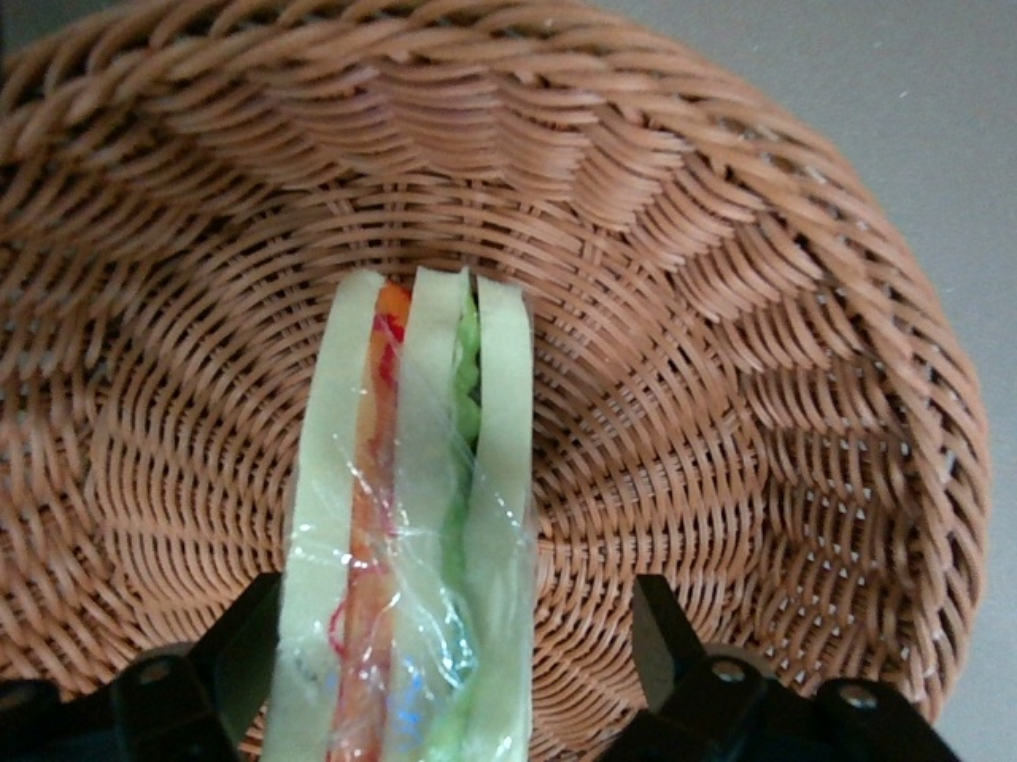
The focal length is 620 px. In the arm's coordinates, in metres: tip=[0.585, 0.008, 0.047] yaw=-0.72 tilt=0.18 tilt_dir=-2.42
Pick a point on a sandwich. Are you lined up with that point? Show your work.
Sandwich: pixel (417, 526)
Where the gripper would land: (467, 586)
Gap right in the picture ≈ -0.007 m
Gap up in the picture ≈ 0.035 m
Picture right, in the arm's axes = (cos(yaw), sin(yaw)) = (cos(-0.72), sin(-0.72)) = (0.752, -0.659)
Picture up, in the arm's axes = (-sin(yaw), cos(yaw)) = (0.659, 0.752)
Move = gap right · picture right + gap up · picture up = -0.007 · (0.752, -0.659) + 0.035 · (0.659, 0.752) = (0.018, 0.031) m
New position = tip + move = (0.585, 0.008) + (0.018, 0.031) = (0.603, 0.039) m
Distance to move = √(0.018² + 0.031²) = 0.036 m
Lined up (within 0.02 m)? 0.036 ≥ 0.02, so no
